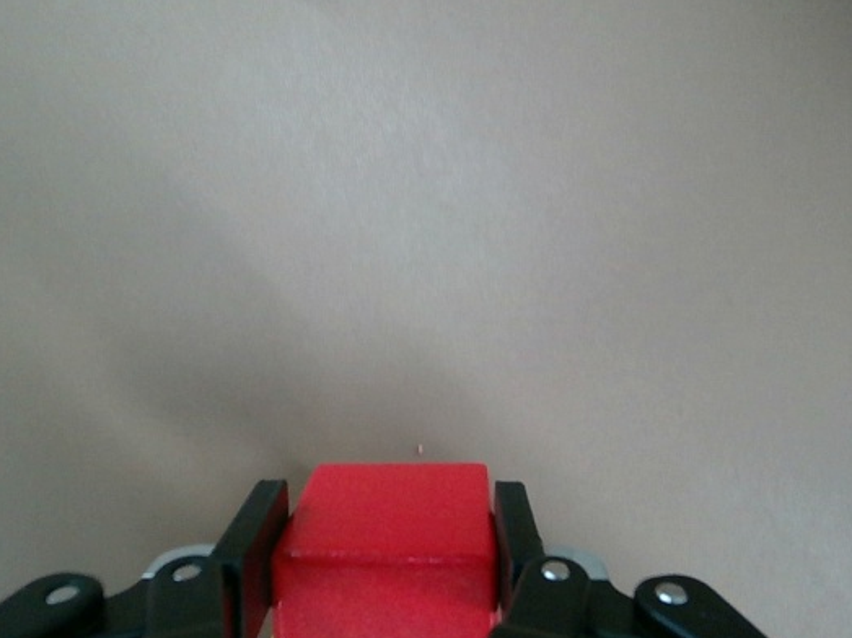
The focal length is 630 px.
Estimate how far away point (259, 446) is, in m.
0.27
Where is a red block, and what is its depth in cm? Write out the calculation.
Pixel: (385, 554)
Edges: (272, 562), (496, 562)
Span in pixels = 496 − 272 = 224 px
True span ≈ 4.8 cm
Distance = focal length × true span / span in pixels = 630 × 4.8 / 224 = 13.5 cm
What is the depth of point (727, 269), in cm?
27.4
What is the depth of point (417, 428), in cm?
26.9
